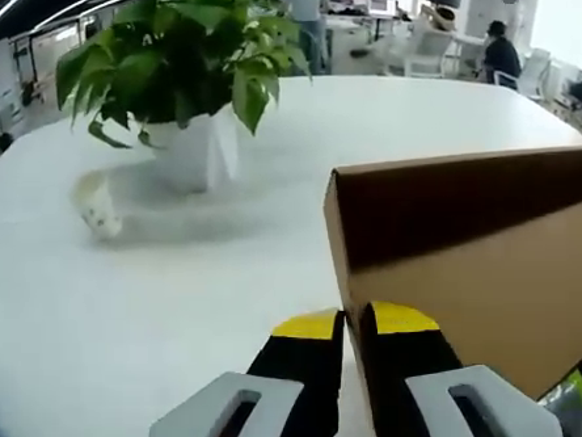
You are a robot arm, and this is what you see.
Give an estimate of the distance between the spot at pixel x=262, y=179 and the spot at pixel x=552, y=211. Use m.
roughly 0.384 m
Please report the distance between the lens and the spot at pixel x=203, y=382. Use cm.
It's about 21.9 cm away.
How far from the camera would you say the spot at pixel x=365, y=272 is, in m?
Roughly 0.151 m.
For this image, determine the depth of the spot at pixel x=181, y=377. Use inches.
Close to 8.7 in.
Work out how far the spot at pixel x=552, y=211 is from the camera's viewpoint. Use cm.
15.2 cm from the camera.
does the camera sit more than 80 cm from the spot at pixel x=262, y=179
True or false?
false
